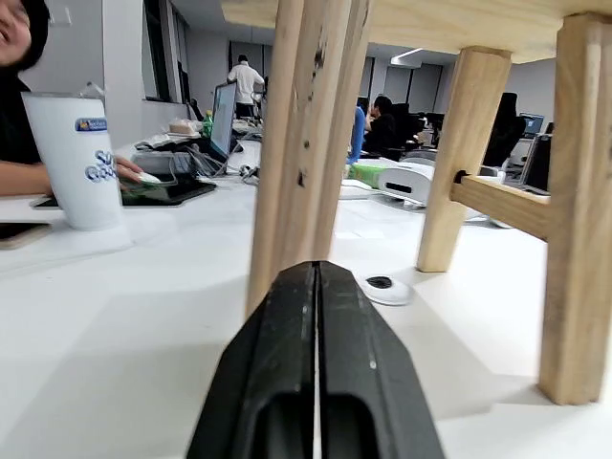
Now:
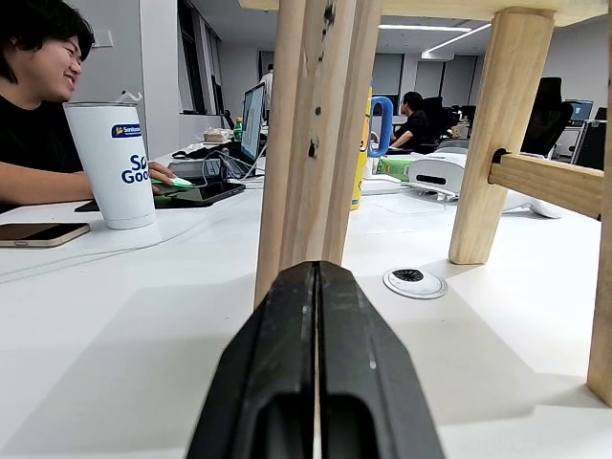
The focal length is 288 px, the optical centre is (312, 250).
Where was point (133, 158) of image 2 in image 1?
[98, 153]
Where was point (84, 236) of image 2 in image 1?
[47, 238]
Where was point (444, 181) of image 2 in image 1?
[410, 190]
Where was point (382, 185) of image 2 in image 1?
[354, 191]
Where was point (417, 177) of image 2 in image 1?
[386, 184]
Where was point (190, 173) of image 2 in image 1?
[157, 168]
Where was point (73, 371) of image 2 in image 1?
[49, 385]
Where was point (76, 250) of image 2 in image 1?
[39, 253]
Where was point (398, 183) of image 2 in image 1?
[368, 190]
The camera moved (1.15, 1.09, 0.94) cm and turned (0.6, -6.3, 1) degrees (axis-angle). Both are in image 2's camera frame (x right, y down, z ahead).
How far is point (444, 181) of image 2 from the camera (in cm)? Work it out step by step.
Same point in image 1: (410, 190)
Lens distortion: small
Corrected for the turn = (410, 190) rotated by (-0.6, 6.3, -1) degrees = (445, 188)
Shift in y = 188 - 181 = 7 px, too small to triangulate
Depth ~ 54.4 cm
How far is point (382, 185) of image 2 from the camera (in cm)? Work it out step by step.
Same point in image 1: (354, 191)
Lens distortion: small
Corrected for the turn = (354, 191) rotated by (-0.6, 6.3, -1) degrees = (386, 192)
Shift in y = 192 - 185 = 7 px, too small to triangulate
Depth ~ 62.4 cm
